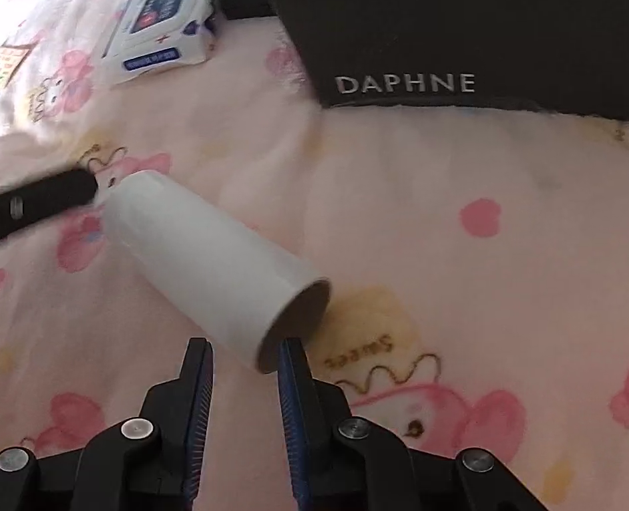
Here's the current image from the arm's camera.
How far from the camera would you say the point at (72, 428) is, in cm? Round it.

16 cm

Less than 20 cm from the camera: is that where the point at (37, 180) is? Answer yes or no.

yes

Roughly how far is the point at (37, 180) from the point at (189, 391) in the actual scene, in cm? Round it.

10 cm

